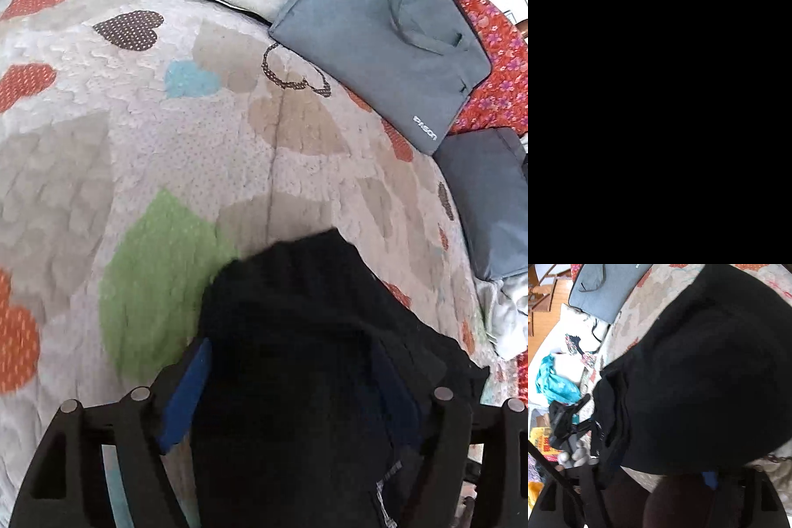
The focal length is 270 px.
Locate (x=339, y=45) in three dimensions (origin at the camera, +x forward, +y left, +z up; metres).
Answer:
(0.271, -0.094, 0.304)

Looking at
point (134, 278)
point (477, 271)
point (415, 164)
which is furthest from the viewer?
point (477, 271)

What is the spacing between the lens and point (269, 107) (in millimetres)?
214

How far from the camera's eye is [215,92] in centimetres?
18.9

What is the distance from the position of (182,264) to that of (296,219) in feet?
0.28

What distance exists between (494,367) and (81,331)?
0.64m

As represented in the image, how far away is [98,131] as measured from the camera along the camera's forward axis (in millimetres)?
131

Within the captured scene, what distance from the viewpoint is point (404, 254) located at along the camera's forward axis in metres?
0.26

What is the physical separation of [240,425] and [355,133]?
31.1 centimetres

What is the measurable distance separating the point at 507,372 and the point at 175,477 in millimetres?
687

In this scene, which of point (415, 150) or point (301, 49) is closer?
point (301, 49)

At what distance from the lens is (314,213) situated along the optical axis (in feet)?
0.63

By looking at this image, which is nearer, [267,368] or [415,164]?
[267,368]

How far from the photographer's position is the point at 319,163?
21.8cm

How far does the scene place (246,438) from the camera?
10.4cm

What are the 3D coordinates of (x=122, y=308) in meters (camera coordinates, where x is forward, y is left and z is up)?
(0.111, 0.066, -0.020)

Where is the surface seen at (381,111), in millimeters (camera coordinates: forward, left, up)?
(351, -181, 247)

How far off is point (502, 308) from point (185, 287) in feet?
1.88

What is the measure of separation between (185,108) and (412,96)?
38.3cm

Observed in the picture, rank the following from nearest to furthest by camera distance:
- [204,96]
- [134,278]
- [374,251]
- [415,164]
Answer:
[134,278] < [204,96] < [374,251] < [415,164]

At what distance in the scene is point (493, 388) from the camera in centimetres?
33.6

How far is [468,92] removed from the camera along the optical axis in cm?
33.2

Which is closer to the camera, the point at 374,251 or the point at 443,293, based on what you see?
the point at 374,251
